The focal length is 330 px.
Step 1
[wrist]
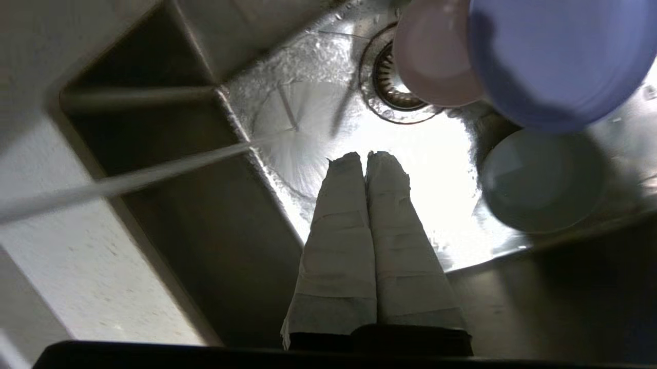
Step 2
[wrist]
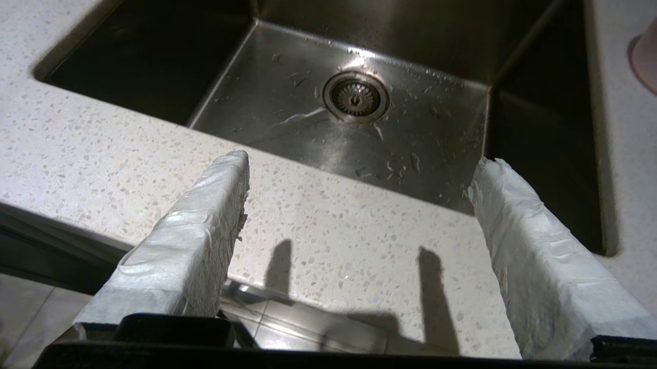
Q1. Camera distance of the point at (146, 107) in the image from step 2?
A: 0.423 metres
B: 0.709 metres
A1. A

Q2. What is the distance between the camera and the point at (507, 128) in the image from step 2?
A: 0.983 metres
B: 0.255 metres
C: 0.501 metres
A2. C

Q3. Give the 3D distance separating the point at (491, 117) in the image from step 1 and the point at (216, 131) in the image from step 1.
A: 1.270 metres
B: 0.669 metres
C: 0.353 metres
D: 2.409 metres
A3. C

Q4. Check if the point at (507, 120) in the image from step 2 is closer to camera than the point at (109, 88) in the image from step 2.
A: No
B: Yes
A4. A

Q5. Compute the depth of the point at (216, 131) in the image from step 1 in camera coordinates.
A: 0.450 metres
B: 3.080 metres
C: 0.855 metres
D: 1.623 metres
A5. A

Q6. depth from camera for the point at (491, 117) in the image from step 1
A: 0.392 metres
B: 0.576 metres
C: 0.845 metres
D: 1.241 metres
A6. A

